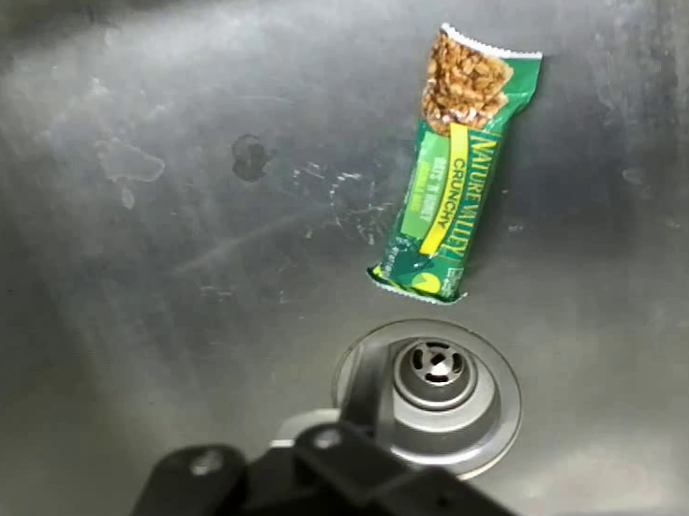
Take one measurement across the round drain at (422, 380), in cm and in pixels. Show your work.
Real span ≈ 11.4 cm
Edges: (369, 334), (504, 452)
Span in pixels = √((504 - 369)² + (452 - 334)²) = 179 px
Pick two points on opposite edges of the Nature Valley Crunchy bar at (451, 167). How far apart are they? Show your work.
Real span ≈ 12.7 cm
Edges: (412, 295), (490, 46)
Span in pixels = √((490 - 412)² + (295 - 46)²) = 261 px
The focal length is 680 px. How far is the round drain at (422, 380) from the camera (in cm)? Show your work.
Depth = focal length · real span / span in pixels = 680 · 11.4 / 179 = 43.3 cm
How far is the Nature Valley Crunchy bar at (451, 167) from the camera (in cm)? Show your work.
Depth = focal length · real span / span in pixels = 680 · 12.7 / 261 = 33.1 cm
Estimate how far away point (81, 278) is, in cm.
38.2
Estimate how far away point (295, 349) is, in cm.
40.4
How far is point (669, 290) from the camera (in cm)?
36.1
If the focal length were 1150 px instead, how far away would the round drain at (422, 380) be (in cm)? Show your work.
Depth = focal length · real span / span in pixels = 1150 · 11.4 / 179 = 73.2 cm
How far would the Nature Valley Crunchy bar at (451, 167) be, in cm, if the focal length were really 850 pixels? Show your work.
Depth = focal length · real span / span in pixels = 850 · 12.7 / 261 = 41.4 cm
